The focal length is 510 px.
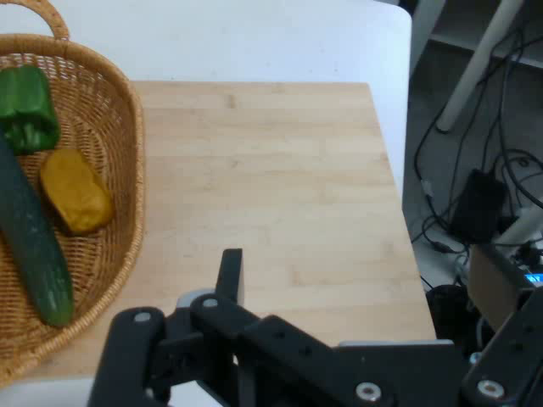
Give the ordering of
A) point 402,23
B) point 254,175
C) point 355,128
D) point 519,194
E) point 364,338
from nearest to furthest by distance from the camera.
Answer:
point 364,338
point 254,175
point 355,128
point 402,23
point 519,194

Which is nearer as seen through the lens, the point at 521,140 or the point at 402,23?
the point at 402,23

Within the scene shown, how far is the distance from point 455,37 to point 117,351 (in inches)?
85.65

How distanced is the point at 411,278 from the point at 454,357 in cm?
46.6

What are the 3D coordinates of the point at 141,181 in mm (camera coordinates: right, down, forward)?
(-123, -20, 485)

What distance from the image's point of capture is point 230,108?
65.0 centimetres

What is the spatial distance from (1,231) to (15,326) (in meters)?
0.099

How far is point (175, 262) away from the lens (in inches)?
20.93

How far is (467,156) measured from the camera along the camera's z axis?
1872mm

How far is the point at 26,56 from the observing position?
0.582 metres

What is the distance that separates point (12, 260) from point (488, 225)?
4.959 ft

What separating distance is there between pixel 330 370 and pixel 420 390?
0.018m

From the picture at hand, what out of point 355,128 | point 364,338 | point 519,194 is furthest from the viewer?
point 519,194

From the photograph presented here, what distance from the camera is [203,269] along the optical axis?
532mm

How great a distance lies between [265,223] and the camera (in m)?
0.570

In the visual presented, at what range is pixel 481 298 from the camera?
17.4cm

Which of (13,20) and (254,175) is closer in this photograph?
(254,175)

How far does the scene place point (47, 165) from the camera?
1.663ft

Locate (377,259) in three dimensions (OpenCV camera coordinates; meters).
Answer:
(0.117, 0.063, 0.567)

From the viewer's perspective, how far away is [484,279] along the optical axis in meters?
0.172

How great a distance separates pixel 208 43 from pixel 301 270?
0.359m

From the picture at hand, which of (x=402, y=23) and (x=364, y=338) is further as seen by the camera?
(x=402, y=23)

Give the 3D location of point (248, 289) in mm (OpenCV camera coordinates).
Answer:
(-25, 89, 528)
